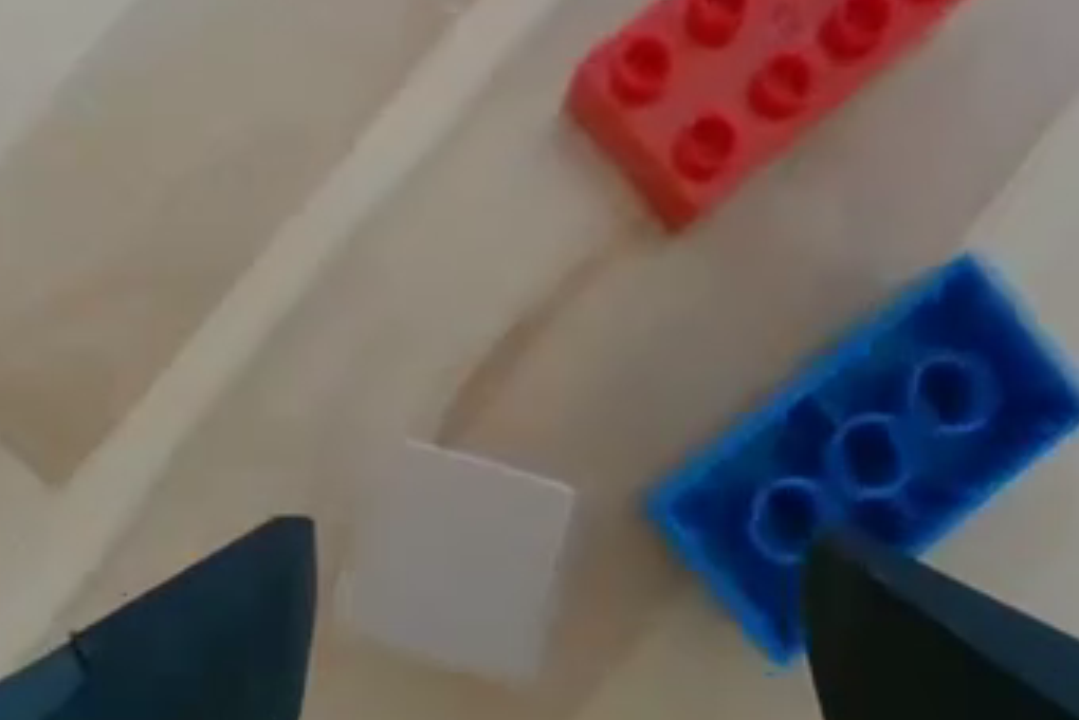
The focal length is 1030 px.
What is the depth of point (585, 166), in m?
0.180
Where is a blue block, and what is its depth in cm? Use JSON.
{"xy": [912, 423], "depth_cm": 16.2}
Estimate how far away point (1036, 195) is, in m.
0.181
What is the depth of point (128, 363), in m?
0.176
